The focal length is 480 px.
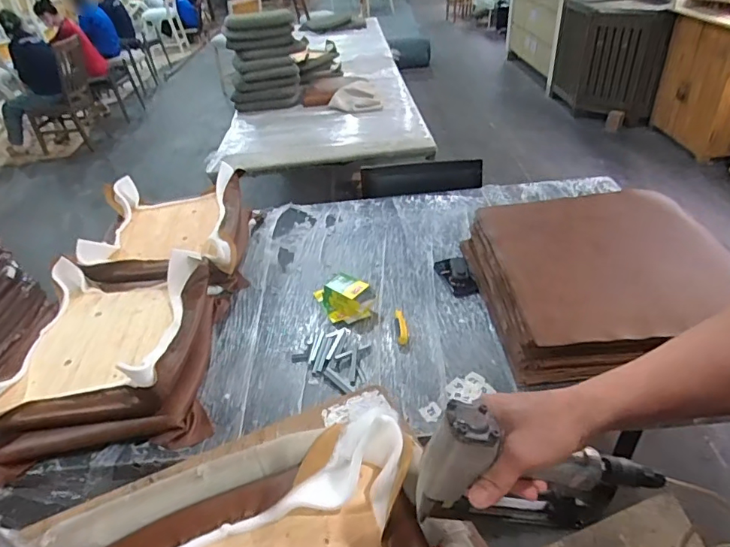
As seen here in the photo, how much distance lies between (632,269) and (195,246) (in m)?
1.242

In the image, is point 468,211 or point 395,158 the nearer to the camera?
point 468,211

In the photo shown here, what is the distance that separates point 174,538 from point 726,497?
1.878m

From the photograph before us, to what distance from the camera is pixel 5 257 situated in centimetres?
233.6

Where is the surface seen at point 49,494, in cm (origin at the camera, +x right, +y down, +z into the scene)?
(-69.3, 48.7, 106.4)

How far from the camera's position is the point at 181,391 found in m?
1.102

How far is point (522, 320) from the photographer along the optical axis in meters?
1.121

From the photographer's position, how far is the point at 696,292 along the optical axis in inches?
44.68

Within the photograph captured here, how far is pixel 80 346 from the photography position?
3.885 feet

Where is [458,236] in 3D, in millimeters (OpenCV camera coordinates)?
(310, -124, 1608)

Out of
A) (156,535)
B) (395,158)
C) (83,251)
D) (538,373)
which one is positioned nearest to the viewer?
(156,535)

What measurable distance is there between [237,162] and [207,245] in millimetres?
1316

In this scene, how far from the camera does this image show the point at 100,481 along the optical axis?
1.052 metres

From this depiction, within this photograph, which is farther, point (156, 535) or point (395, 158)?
point (395, 158)

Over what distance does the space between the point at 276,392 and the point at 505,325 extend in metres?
0.585

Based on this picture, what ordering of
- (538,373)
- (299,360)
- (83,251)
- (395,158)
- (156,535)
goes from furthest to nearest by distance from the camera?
(395,158)
(83,251)
(299,360)
(538,373)
(156,535)

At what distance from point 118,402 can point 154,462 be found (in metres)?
0.151

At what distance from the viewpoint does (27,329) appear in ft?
7.911

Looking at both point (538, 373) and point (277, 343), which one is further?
point (277, 343)

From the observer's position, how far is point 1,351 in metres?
2.244

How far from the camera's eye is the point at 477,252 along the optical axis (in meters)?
1.472

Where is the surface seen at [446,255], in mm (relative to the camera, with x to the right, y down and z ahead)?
(263, -60, 1567)

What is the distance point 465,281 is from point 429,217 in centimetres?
40.5
